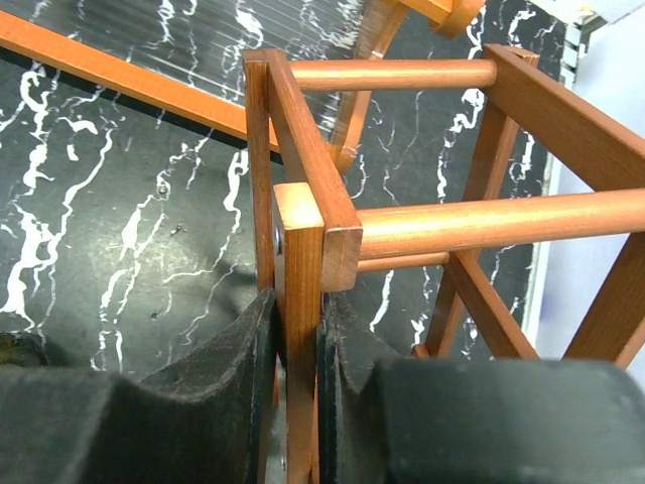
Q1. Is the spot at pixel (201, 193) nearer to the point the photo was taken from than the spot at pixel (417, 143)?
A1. yes

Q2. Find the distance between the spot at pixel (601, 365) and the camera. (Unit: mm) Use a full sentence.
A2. In camera coordinates, the spot at pixel (601, 365) has a depth of 34 mm.

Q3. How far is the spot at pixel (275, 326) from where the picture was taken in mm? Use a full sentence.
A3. The spot at pixel (275, 326) has a depth from the camera of 127 mm.

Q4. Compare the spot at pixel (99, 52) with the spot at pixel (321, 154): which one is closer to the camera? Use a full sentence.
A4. Between the spot at pixel (99, 52) and the spot at pixel (321, 154), the one that comes first in depth is the spot at pixel (321, 154).

